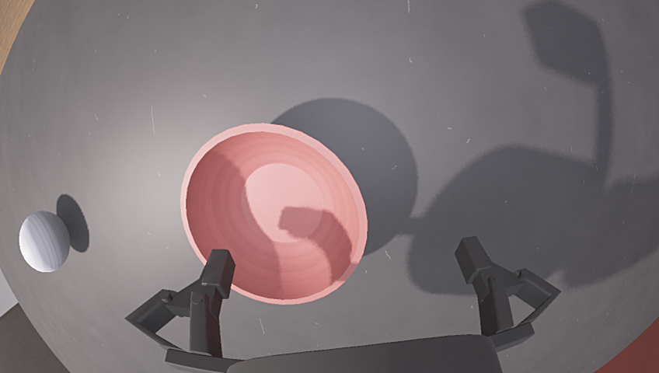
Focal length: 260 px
Of the two, the point at x=139, y=372 and the ball seen at x=45, y=241, which is closest to the camera?
Answer:
The ball seen at x=45, y=241
please estimate depth for the point at x=246, y=109
Give it in millimetres. A rough figure will do.
Answer:
120 mm
Camera-wise, the bowl seen at x=275, y=212 or the point at x=422, y=38, which is closer?
Answer:
The point at x=422, y=38
What's the distance from my viewpoint to the point at x=202, y=266 (millimetres)? A rough figure will do.
Answer:
152 mm
Tell me how far into the scene the point at x=548, y=85 sits, measured from the camera. Give it in millimetres. A rough figure will do.
Answer:
99 mm
What's the 3D distance the ball seen at x=45, y=241 to the bowl seen at x=275, y=212 (millimetres)? A rough figure will do.
Answer:
218 mm
